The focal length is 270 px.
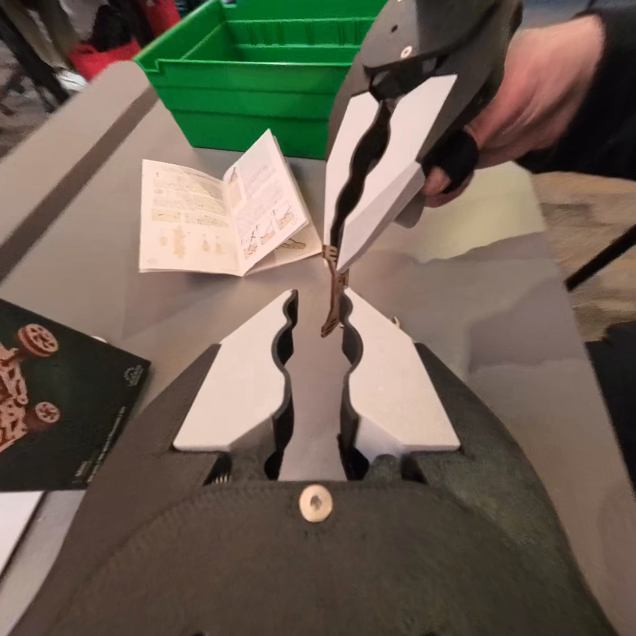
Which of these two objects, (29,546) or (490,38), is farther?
(29,546)

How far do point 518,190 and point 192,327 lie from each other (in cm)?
37.2

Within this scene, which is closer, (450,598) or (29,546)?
(450,598)

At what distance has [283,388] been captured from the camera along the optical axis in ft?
0.251

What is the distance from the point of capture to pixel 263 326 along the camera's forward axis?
10.2 cm

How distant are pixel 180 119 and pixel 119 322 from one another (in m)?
0.285

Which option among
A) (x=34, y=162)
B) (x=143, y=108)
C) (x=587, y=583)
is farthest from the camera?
(x=143, y=108)

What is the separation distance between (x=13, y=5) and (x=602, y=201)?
136.46 inches

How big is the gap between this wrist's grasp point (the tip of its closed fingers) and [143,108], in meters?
0.558

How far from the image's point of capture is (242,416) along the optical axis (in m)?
0.069

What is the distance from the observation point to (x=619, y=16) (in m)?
0.149

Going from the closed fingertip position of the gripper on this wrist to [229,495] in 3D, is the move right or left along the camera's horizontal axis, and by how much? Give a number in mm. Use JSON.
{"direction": "left", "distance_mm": 17}

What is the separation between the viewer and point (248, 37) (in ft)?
1.359

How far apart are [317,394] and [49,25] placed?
10.748ft

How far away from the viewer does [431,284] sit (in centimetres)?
24.8

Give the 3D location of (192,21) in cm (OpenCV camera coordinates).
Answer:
(-16.8, -39.7, 35.7)

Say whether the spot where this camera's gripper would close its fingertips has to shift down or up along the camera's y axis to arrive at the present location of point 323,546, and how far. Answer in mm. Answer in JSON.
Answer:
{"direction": "down", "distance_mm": 53}

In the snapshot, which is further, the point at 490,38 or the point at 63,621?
the point at 490,38

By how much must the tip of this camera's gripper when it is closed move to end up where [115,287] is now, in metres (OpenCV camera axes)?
(-0.212, -0.016, 0.127)

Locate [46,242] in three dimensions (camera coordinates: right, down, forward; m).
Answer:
(-0.326, -0.091, 0.321)

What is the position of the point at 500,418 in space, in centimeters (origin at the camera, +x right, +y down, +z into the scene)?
(13.1, 7.2, 19.1)

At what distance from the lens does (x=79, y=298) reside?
275mm

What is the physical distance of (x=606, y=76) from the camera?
15.7cm

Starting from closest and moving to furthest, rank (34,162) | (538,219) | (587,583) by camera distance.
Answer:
(587,583)
(538,219)
(34,162)

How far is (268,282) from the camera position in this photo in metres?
0.266

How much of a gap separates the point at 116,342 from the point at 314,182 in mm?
277

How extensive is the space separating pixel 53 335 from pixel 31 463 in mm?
74
